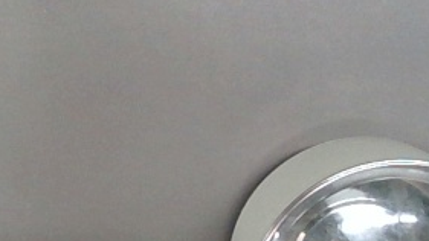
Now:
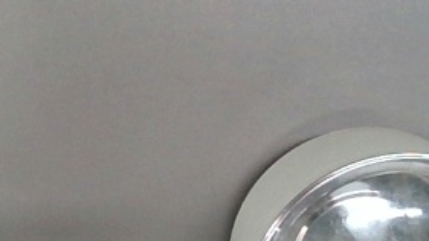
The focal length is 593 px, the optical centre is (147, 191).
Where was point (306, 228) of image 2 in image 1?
[303, 234]
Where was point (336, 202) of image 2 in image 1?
[332, 209]
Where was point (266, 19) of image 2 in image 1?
[264, 32]
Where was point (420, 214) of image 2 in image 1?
[414, 219]
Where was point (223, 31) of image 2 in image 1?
[223, 44]
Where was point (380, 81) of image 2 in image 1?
[375, 93]
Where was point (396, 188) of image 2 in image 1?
[389, 194]
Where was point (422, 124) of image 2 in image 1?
[415, 134]
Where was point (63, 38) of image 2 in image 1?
[69, 51]
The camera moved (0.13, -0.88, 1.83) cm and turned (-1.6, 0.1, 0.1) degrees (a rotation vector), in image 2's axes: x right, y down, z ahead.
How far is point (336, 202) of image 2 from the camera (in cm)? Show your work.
Match in image 1: (332, 209)
Lens distortion: small
With the camera's turn undone = (332, 209) rotated by (1.6, -0.1, -0.1) degrees = (331, 192)
Parallax in y = 192 - 202 = -10 px
Pixels from centre = 192 - 191 = 1 px
Depth = (focal length · move down - pixels from centre · move ahead) / parallax = (593 · (-0.88) - 1 · 1.83) / (-10) = (-521.84 - 1.83) / (-10) = -523.67 / (-10) = 52.4 cm
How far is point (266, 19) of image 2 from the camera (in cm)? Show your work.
Match in image 1: (264, 32)
Lens distortion: small
With the camera's turn undone = (264, 32) rotated by (1.6, -0.1, -0.1) degrees = (264, 14)
Parallax in y = 14 - 19 = -5 px, too small to triangulate
Depth by eye ≈ 54.7 cm
